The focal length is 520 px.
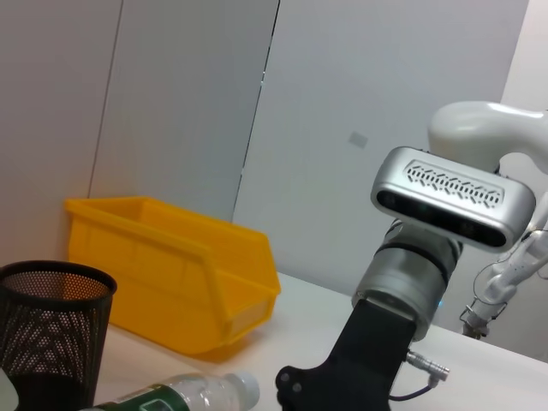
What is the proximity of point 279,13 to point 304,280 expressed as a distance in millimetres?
470

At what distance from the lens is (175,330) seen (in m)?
0.528

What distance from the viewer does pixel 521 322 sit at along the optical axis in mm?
2252

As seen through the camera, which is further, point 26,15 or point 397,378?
point 397,378

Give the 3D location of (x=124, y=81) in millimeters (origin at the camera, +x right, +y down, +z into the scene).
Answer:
(-164, -145, 600)

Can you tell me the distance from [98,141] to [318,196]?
1.419 ft

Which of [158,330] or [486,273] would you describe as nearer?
[158,330]

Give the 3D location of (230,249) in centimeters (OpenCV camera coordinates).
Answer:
(-4.5, 5.0, 62.7)

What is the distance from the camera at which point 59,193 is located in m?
0.553

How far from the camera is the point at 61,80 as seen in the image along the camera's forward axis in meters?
0.517

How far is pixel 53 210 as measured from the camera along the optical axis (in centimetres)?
55.1

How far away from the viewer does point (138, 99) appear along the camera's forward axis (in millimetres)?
630

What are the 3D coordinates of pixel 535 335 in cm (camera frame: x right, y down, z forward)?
(113.1, 54.0, 223.0)

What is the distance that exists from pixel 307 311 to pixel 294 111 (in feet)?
1.178

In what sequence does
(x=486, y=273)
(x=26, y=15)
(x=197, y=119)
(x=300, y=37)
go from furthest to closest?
(x=486, y=273) → (x=300, y=37) → (x=197, y=119) → (x=26, y=15)

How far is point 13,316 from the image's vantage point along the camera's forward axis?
34.5 cm

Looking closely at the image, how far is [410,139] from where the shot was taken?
0.858 metres

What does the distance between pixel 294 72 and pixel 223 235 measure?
40.5 cm

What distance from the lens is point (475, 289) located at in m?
1.946

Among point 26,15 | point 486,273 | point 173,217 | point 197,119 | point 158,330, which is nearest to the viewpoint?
point 26,15

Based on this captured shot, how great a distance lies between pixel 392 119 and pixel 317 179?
0.161 m

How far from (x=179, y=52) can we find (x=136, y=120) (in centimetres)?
11.4

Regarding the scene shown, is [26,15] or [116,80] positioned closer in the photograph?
[26,15]
